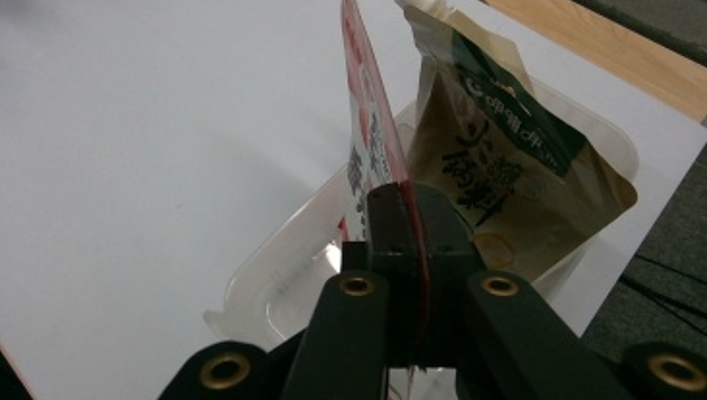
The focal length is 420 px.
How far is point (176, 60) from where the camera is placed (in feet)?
1.317

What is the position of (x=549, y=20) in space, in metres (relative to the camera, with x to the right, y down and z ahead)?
(0.208, -0.191, 0.432)

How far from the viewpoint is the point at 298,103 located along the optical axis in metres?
0.373

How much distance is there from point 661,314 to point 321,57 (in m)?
0.927

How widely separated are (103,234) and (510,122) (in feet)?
0.993

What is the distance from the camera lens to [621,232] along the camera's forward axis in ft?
1.008

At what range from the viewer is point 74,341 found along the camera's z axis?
292mm

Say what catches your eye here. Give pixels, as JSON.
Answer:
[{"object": "clear plastic tub", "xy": [296, 275]}, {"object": "red snack packet", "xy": [369, 134]}]

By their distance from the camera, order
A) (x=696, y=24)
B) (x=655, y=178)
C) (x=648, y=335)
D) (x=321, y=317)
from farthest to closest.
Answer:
(x=696, y=24) > (x=648, y=335) > (x=655, y=178) > (x=321, y=317)

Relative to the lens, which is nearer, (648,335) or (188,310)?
(188,310)

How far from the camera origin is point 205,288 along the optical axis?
304mm

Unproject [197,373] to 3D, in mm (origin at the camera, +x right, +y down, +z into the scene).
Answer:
(-21, 24, 58)

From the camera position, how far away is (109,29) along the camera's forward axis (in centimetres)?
42.5

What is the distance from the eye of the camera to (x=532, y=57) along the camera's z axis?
1.266ft

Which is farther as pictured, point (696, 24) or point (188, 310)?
point (696, 24)

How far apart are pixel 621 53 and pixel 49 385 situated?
0.556m

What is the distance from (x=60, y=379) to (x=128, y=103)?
8.99 inches

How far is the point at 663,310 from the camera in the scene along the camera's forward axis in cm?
88.4
